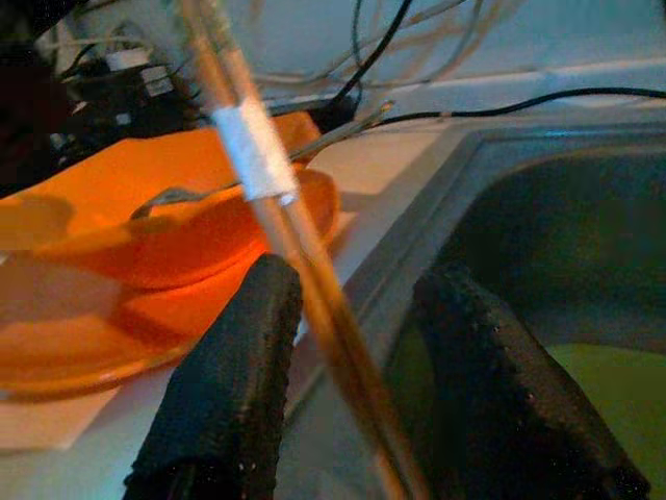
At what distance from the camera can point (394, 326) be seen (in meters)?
0.182

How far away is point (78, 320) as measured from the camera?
0.222 metres

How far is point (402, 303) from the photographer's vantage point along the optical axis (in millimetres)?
194

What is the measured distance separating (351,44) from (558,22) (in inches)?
7.75

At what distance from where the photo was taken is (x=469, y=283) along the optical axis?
0.089 m

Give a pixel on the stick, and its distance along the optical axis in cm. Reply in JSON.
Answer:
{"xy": [256, 156], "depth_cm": 11.4}

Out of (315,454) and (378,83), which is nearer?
(315,454)

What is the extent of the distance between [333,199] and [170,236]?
110mm

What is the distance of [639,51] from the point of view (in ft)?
1.115

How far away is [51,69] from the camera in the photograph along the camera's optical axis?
9.9 cm

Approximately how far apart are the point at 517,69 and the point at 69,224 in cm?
39.7

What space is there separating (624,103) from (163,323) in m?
0.390

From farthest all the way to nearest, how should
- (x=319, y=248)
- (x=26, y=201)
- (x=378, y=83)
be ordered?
(x=378, y=83) > (x=26, y=201) > (x=319, y=248)

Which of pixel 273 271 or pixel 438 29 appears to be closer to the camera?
pixel 273 271

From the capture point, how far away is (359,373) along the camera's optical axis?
4.38 inches

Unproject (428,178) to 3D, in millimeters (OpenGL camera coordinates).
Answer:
(69, 49, -305)

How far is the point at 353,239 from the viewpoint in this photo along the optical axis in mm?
250

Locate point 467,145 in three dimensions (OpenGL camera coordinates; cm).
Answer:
(11.2, 8.4, -34.7)
